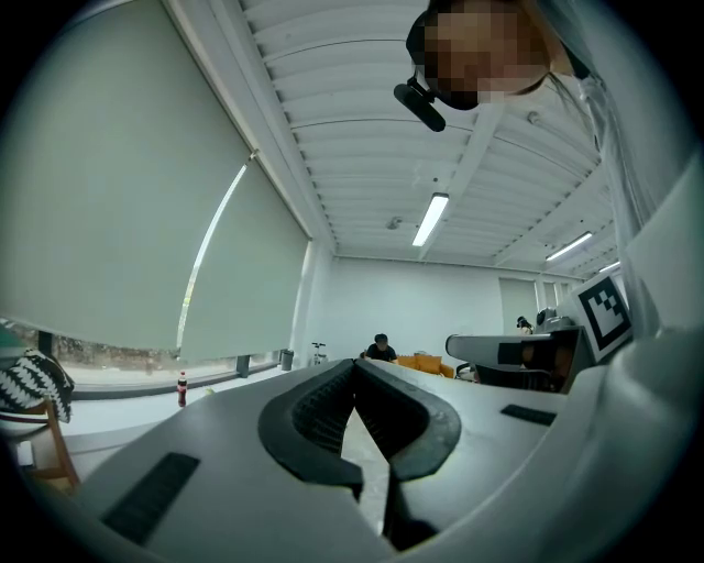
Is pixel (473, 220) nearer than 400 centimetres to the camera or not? Yes.
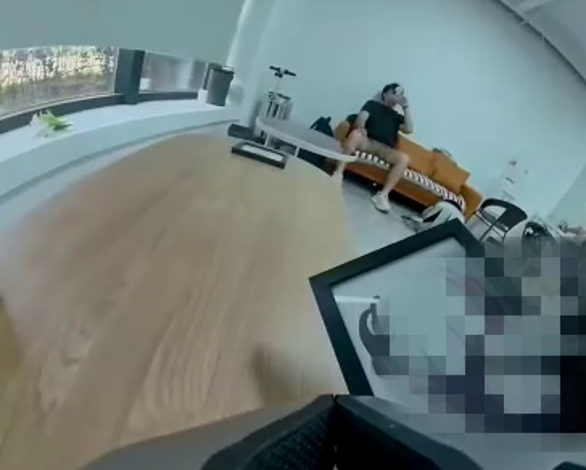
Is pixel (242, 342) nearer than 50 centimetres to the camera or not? Yes.
